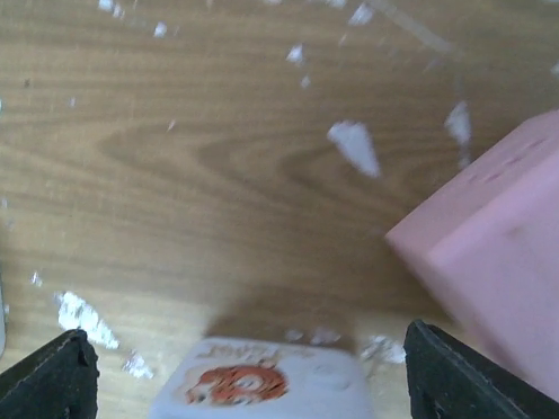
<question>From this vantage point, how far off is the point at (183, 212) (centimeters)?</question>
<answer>It's 15.6cm away.</answer>
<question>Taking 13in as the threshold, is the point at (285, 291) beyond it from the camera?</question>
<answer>No</answer>
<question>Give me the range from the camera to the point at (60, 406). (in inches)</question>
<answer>3.0in from the camera.</answer>
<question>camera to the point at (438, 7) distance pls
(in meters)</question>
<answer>The camera is 0.147m from the point at (438, 7).</answer>
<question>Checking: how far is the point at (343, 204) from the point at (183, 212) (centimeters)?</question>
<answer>Around 5.6cm, point to point.</answer>
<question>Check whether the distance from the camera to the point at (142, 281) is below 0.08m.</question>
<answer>No</answer>
